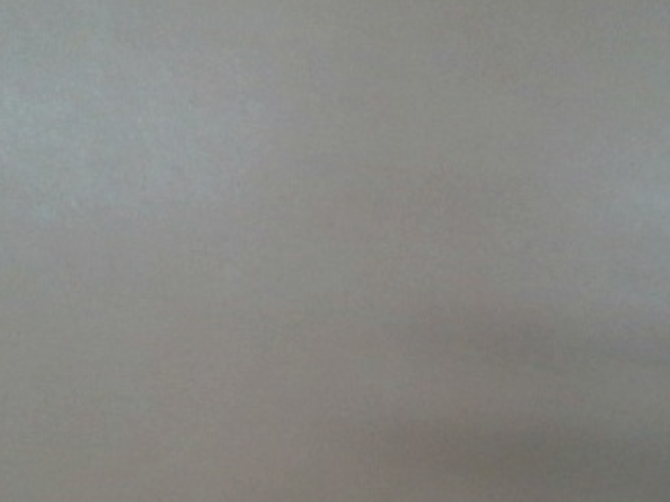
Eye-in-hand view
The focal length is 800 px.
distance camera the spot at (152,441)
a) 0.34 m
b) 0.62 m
b)
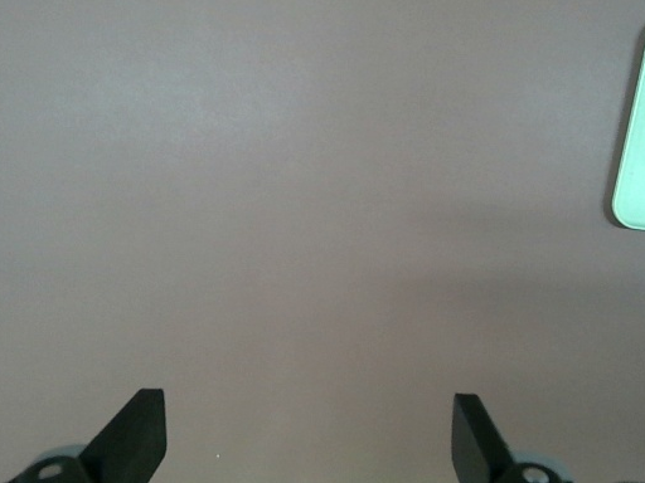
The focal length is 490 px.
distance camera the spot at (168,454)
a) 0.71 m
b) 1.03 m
a)
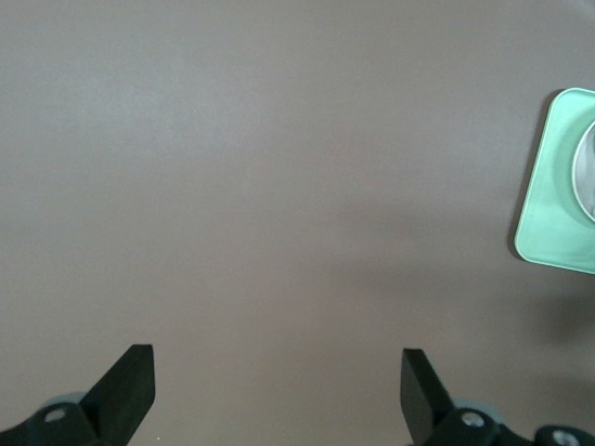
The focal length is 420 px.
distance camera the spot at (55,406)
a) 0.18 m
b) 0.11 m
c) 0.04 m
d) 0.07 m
b)
